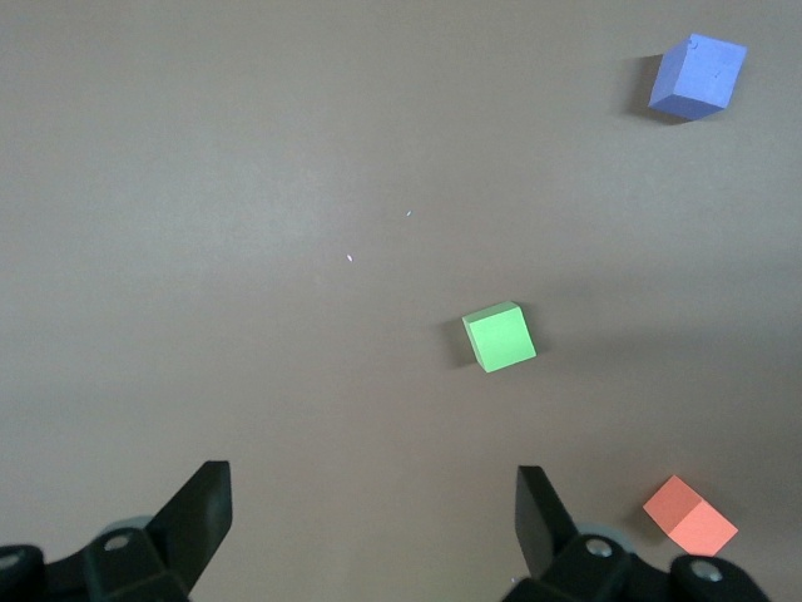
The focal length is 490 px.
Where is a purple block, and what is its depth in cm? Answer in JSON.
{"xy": [697, 77], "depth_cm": 50.0}
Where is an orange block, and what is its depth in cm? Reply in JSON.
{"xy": [689, 517], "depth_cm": 56.8}
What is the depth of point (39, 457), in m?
0.639
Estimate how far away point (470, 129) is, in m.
0.569
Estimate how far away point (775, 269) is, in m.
0.585
